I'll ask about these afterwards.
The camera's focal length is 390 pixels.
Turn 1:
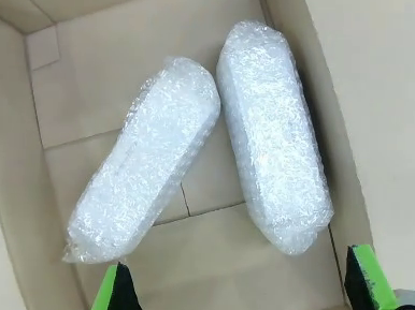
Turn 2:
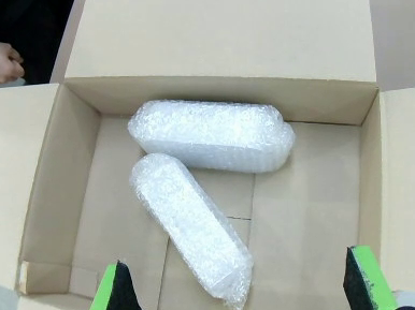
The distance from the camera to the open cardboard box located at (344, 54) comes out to 14.4 inches.
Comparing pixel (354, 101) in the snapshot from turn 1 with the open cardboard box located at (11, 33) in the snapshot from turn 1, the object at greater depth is the open cardboard box located at (11, 33) in the snapshot from turn 1.
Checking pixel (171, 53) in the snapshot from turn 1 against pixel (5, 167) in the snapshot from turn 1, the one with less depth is pixel (5, 167) in the snapshot from turn 1.
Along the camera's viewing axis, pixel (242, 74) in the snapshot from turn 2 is 15.0 inches out.
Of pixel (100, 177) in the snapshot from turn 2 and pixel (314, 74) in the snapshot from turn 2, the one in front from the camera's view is pixel (314, 74) in the snapshot from turn 2.
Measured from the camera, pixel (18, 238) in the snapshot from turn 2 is 14.8 inches away.
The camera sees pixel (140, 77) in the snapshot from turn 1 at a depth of 14.0 inches.
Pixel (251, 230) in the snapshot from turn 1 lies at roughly 13.7 inches from the camera.
